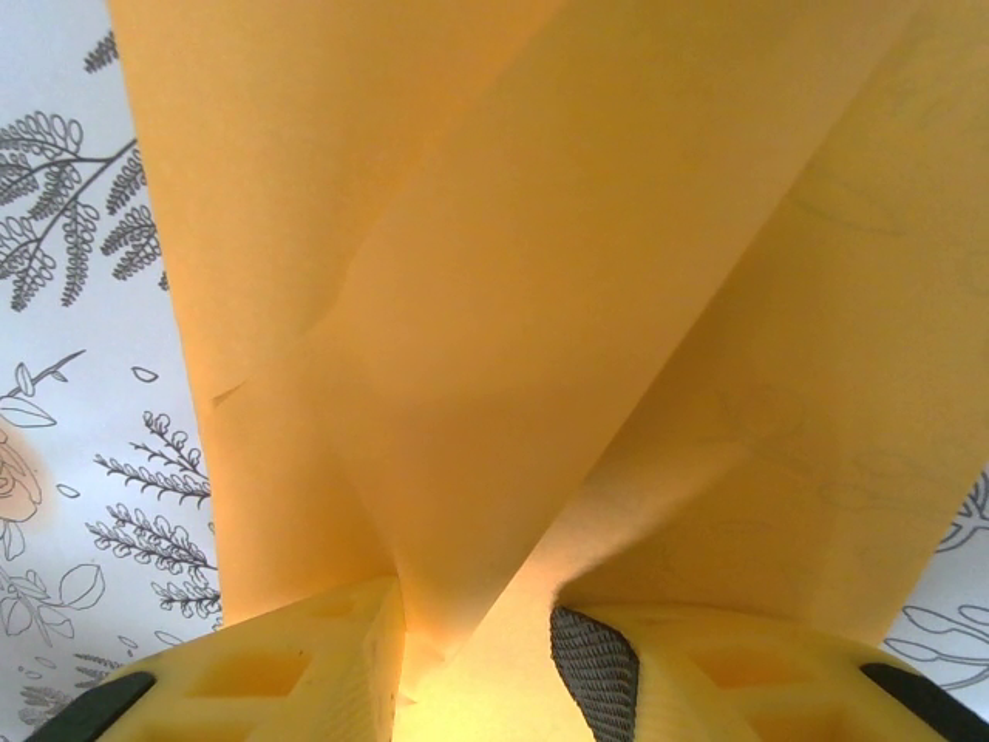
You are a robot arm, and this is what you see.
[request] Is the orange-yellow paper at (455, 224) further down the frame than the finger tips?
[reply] No.
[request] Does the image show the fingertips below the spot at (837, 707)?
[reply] No.
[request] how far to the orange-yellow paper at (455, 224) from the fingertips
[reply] Close to 6 centimeters.
